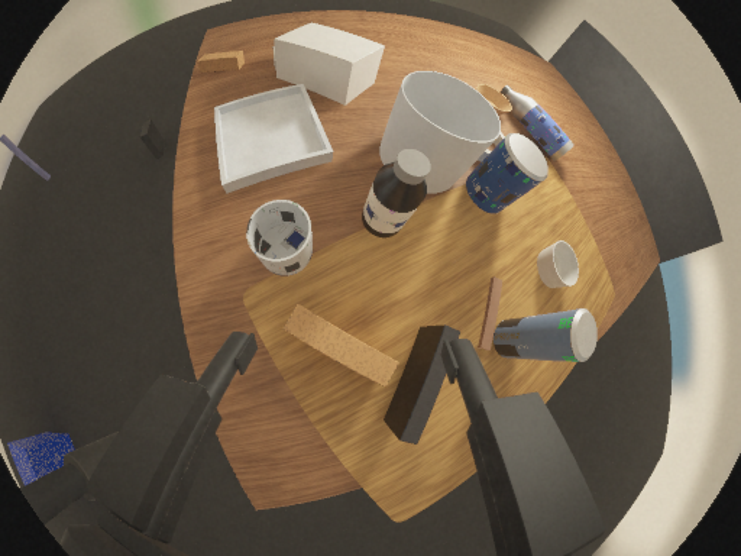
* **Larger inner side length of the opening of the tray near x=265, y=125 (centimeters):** 14.9 centimeters
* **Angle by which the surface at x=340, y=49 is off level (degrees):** 1°
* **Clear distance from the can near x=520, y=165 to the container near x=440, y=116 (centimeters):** 1.2 centimeters
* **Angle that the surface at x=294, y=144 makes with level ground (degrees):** 0°
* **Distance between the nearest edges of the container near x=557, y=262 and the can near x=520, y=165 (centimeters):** 9.4 centimeters
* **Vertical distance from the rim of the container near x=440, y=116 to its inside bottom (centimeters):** 11.3 centimeters
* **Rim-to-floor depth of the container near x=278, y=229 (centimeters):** 5.3 centimeters
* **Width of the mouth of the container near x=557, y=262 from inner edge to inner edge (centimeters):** 6.9 centimeters
